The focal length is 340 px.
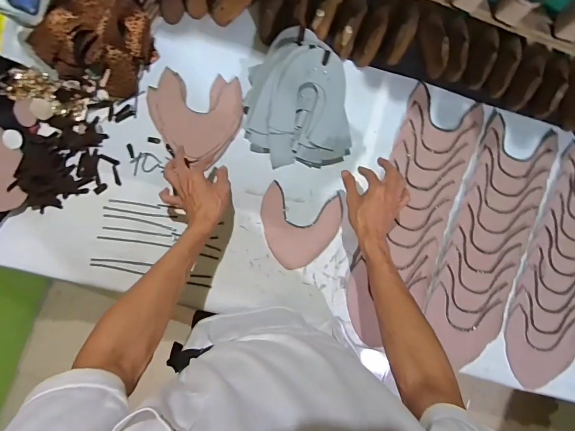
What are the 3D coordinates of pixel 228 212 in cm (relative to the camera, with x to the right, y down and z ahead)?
(-12.0, -0.7, 71.0)

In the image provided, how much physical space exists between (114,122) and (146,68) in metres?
0.128

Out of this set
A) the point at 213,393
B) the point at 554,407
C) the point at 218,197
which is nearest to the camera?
the point at 213,393

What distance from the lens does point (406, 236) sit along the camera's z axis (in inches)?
28.16

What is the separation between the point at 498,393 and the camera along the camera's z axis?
142.5 centimetres

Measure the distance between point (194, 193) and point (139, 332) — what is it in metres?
0.240

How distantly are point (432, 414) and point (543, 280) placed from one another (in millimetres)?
558

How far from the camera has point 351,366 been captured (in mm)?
418

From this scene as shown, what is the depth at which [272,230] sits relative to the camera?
711mm

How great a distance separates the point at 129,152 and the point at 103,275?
0.824 ft

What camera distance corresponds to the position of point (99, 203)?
69.9cm

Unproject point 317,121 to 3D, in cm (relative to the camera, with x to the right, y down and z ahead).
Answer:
(5.9, -18.2, 67.1)

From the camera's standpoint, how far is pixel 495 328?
0.717 m

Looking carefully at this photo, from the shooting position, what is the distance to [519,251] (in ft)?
2.369

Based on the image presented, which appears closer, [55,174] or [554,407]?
[55,174]

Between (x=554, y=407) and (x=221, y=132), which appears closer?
(x=221, y=132)

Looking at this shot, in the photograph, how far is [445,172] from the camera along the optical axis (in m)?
0.716

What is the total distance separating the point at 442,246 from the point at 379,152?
243 millimetres

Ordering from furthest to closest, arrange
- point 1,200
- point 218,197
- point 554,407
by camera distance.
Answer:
point 554,407 → point 1,200 → point 218,197

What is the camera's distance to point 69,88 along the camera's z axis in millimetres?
685

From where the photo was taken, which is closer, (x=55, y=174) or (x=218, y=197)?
(x=218, y=197)

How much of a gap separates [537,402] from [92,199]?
1.978 metres

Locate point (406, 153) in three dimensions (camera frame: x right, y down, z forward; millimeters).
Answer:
(253, -132, 719)
